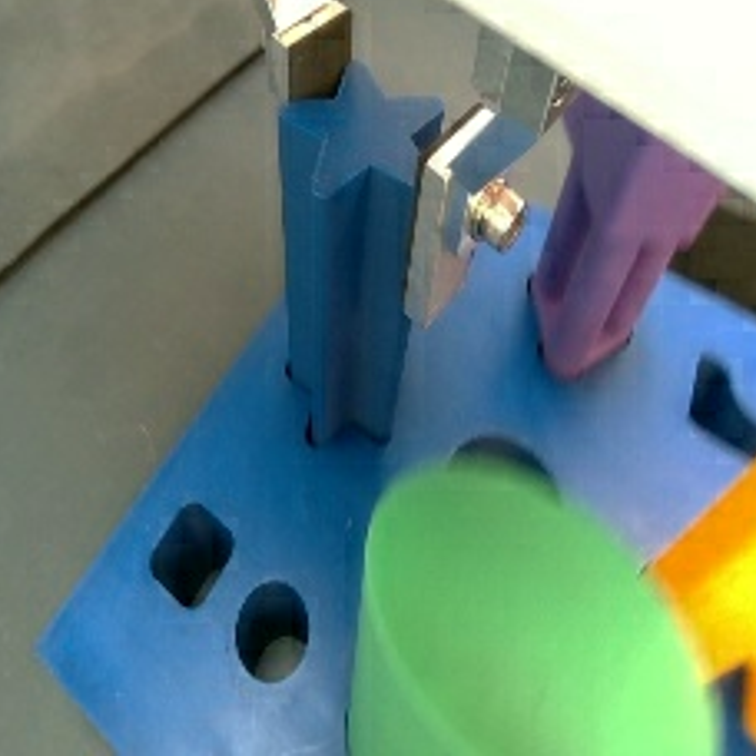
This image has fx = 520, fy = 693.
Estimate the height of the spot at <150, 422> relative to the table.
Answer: 0.0 inches
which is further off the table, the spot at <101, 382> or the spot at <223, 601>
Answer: The spot at <223, 601>
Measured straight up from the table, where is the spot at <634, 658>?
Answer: 6.0 inches
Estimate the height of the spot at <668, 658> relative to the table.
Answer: 6.0 inches
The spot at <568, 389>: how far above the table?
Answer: 2.0 inches
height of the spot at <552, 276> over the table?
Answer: 2.6 inches
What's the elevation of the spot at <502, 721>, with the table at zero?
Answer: 6.0 inches
